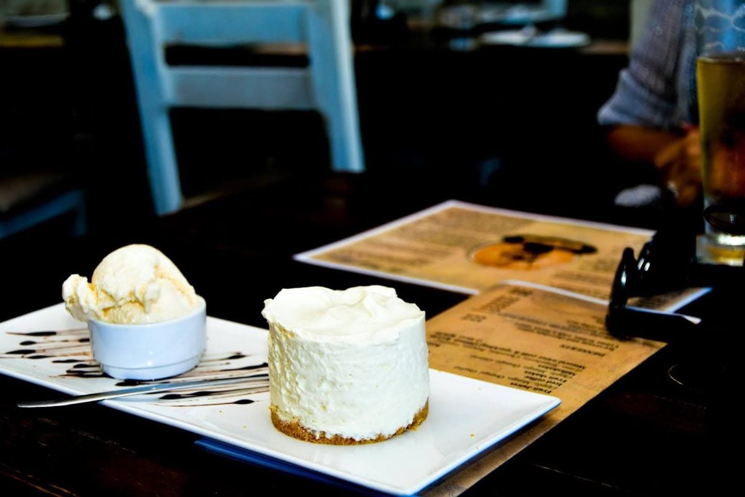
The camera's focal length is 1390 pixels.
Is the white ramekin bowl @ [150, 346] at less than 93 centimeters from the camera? yes
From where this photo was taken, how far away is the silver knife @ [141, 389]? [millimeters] 710 millimeters from the camera.
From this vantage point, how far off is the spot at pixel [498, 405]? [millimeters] That's 676 millimeters.
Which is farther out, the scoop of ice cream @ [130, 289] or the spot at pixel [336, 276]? The farther one is the spot at pixel [336, 276].
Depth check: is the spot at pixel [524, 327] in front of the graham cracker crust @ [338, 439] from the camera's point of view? no
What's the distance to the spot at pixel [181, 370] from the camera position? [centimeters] 74.3 centimeters, roughly.
